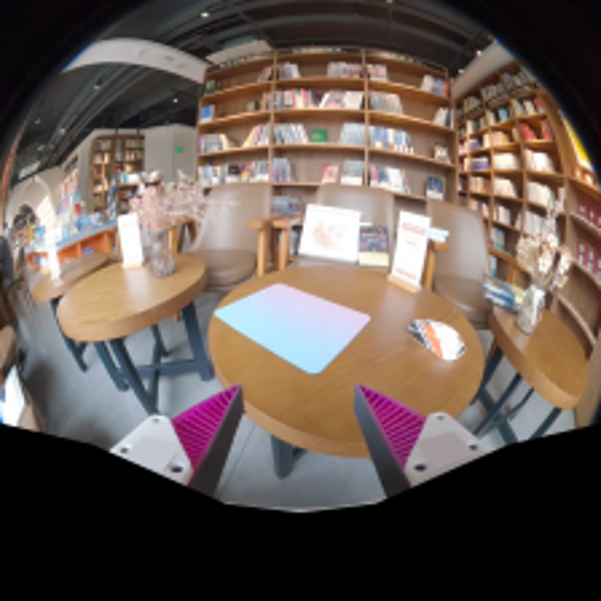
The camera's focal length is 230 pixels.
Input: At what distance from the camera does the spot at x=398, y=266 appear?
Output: 65.1 centimetres
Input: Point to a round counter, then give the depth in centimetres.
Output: x=317, y=376, 33.2 centimetres
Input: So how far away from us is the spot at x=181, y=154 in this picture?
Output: 490.1 centimetres
